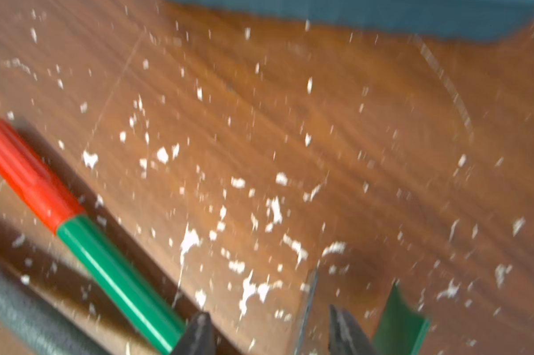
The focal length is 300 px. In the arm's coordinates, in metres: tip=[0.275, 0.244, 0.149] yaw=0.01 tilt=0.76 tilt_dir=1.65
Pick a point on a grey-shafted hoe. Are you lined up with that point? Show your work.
Grey-shafted hoe: at (31, 316)
Where the gripper would land if lowered vertically: (281, 290)
Offset right in the picture ≈ -0.152 m
Offset up in the picture ≈ -0.012 m
Picture right, in the arm's axes = (cos(yaw), sin(yaw)) = (cos(0.01), sin(0.01)) = (1.000, 0.010)
Picture up, in the arm's axes = (-sin(yaw), cos(yaw)) = (-0.010, 1.000)
Move = offset right × picture right + offset up × picture up = -0.152 × (1.000, 0.010) + (-0.012) × (-0.010, 1.000) = (-0.152, -0.014) m
Target = tip + move = (0.275, 0.244) + (-0.152, -0.014) = (0.123, 0.230) m
Length of the move = √((-0.152)² + (-0.014)²) = 0.153 m
Lined up (within 0.02 m)? 0.153 ≥ 0.02, so no
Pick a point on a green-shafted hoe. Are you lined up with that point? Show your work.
Green-shafted hoe: at (123, 284)
Where the gripper would land if lowered vertically: (281, 290)
Offset right in the picture ≈ -0.105 m
Offset up in the picture ≈ 0.004 m
Picture right, in the arm's axes = (cos(yaw), sin(yaw)) = (cos(0.01), sin(0.01)) = (1.000, 0.010)
Picture up, in the arm's axes = (-sin(yaw), cos(yaw)) = (-0.010, 1.000)
Move = offset right × picture right + offset up × picture up = -0.105 × (1.000, 0.010) + 0.004 × (-0.010, 1.000) = (-0.105, 0.003) m
Target = tip + move = (0.275, 0.244) + (-0.105, 0.003) = (0.170, 0.247) m
Length of the move = √((-0.105)² + 0.003²) = 0.105 m
Lined up (within 0.02 m)? 0.105 ≥ 0.02, so no
